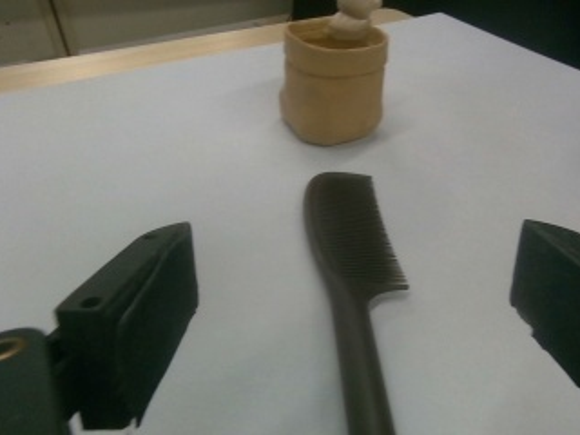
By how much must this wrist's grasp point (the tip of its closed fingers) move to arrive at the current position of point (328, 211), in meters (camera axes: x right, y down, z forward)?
(0.009, -0.012, 0.144)

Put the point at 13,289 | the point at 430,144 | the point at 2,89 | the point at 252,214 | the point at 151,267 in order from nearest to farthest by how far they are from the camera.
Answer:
1. the point at 151,267
2. the point at 13,289
3. the point at 252,214
4. the point at 430,144
5. the point at 2,89

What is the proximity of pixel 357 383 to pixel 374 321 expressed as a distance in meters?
0.04

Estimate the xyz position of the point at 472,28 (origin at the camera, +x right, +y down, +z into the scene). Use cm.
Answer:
(26.9, -28.0, 56.1)

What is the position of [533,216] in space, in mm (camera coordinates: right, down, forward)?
(177, -1, 274)

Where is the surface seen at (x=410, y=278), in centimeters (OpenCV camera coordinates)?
(7.1, 3.6, 22.8)

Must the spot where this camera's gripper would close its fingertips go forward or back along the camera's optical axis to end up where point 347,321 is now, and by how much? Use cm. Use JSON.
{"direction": "forward", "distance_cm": 8.3}

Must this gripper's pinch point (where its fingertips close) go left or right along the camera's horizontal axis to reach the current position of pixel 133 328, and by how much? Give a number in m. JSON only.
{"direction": "left", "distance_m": 0.044}

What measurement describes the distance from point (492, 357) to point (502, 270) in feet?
0.21

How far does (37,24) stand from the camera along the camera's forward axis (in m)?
1.23

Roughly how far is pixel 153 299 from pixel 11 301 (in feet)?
0.55

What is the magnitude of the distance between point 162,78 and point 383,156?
21.8cm

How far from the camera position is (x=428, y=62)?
0.46 metres

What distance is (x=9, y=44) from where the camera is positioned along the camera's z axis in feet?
3.98

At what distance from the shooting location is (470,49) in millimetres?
498

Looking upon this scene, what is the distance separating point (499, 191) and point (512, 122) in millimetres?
120

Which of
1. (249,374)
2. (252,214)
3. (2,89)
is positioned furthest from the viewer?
(2,89)

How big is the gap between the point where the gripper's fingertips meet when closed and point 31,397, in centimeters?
8.0

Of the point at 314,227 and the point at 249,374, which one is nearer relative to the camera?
the point at 249,374

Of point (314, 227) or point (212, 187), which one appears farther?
point (212, 187)

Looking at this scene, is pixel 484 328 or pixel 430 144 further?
pixel 430 144

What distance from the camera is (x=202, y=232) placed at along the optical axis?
24.2 centimetres

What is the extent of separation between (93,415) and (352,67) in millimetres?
255

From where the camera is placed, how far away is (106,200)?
255mm

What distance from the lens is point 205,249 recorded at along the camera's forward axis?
23.3 centimetres

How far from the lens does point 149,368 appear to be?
7.4 cm

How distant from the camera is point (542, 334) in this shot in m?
0.08
